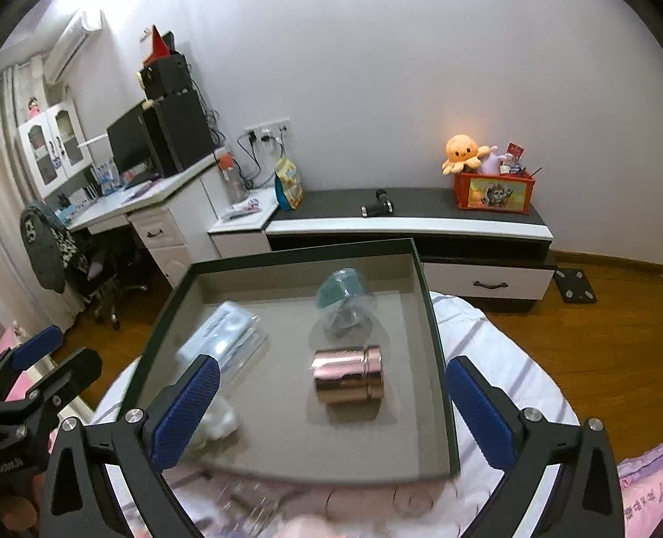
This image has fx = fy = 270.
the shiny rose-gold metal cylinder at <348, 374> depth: 18.5 centimeters
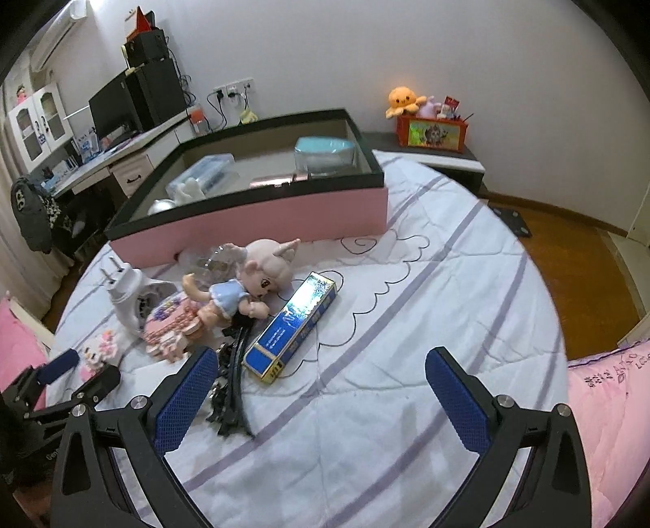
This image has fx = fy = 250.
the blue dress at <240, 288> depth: 16.0 centimeters
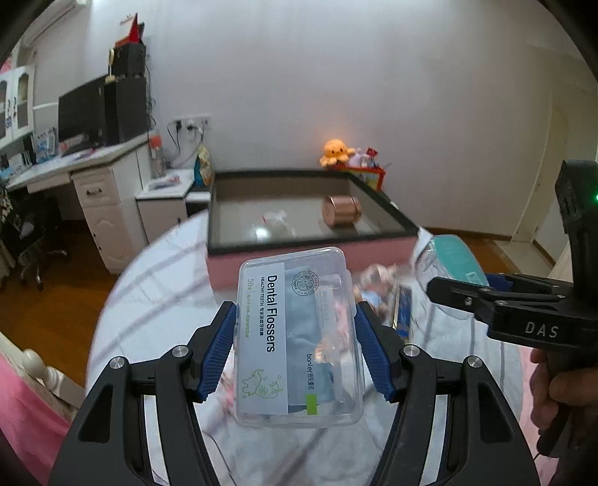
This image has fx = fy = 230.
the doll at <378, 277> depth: 23.4 centimeters
